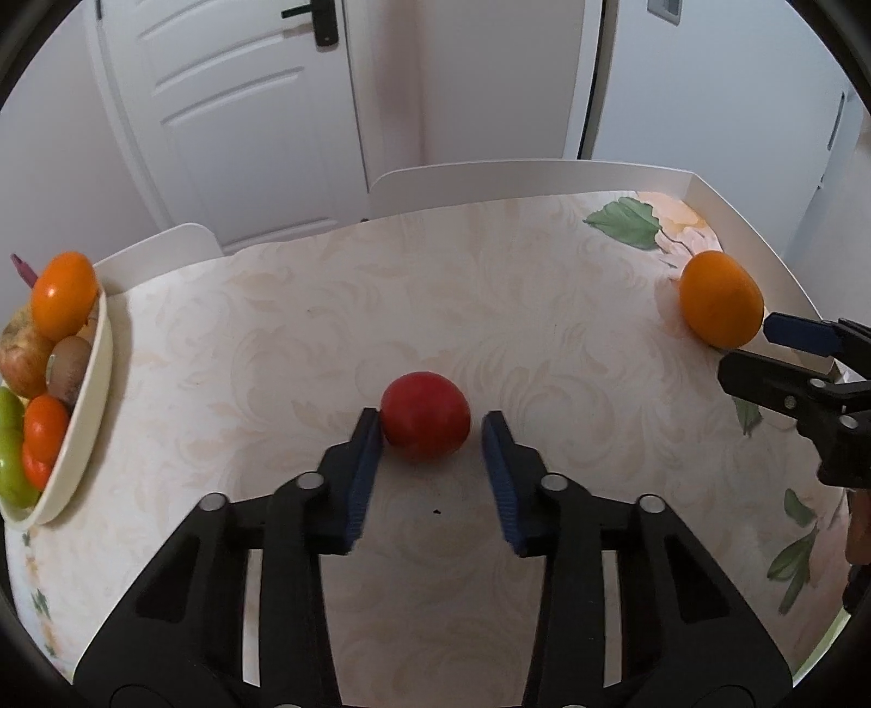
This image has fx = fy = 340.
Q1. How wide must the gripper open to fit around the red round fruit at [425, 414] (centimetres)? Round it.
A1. About 3 centimetres

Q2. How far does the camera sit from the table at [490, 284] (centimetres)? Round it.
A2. About 17 centimetres

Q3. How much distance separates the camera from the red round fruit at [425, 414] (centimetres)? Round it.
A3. About 11 centimetres

